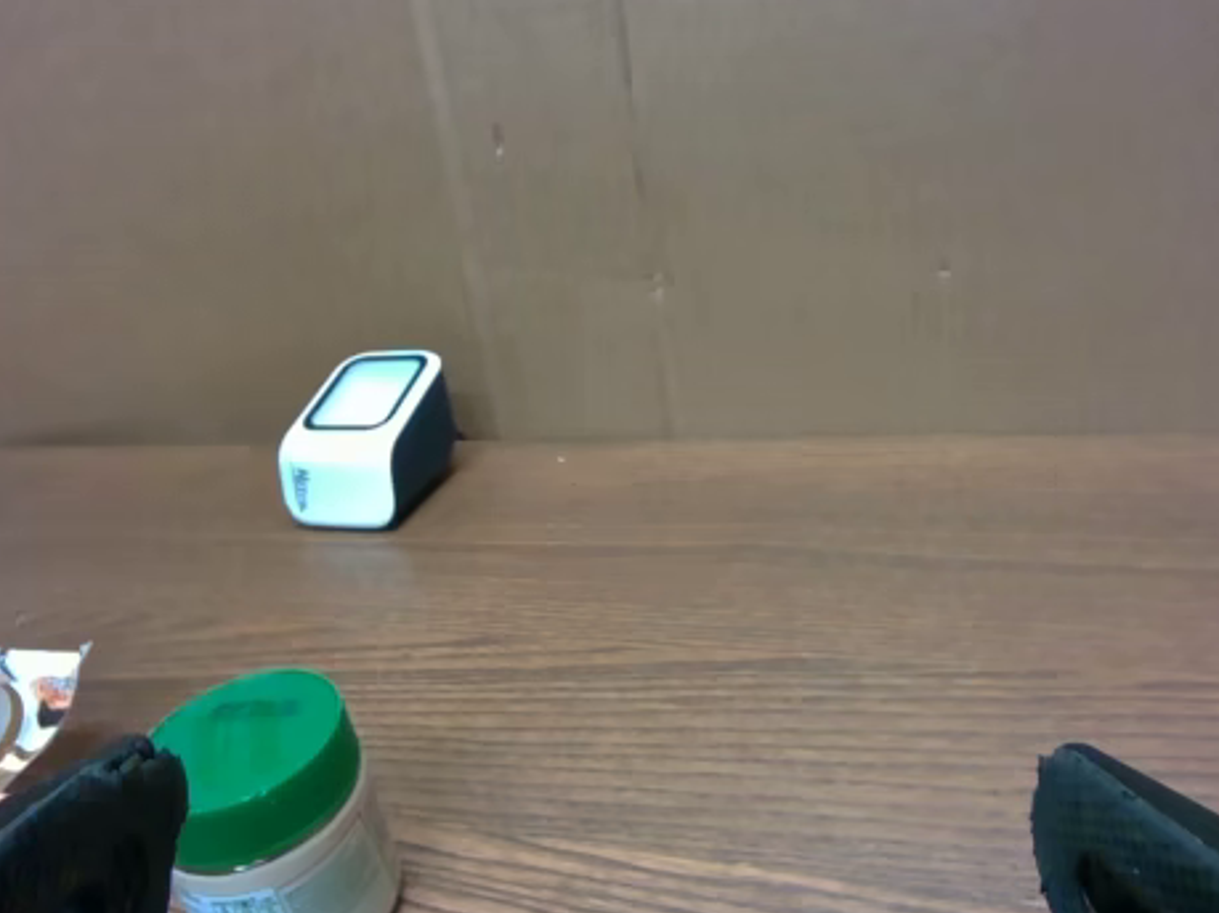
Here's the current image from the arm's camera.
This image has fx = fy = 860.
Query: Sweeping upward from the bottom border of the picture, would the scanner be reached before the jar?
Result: no
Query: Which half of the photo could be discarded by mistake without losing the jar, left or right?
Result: right
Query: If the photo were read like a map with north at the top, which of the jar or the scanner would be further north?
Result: the scanner
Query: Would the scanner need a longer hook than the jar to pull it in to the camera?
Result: yes
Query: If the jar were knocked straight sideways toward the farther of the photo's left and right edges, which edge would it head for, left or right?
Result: right
